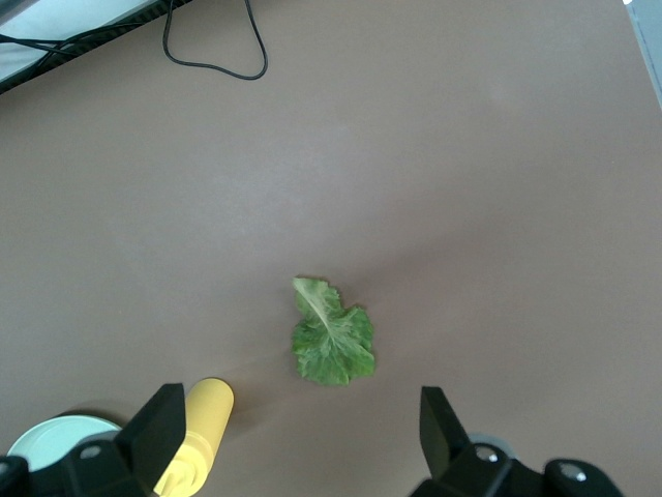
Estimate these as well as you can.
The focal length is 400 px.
(1) Please estimate how far the lettuce leaf lies ahead of the gripper tips along its pointing axis. (in inches) Round it. Spell it out.
Solution: fifteen inches
(2) Which way must you shift to be aligned with the lettuce leaf: left or right?
Solution: right
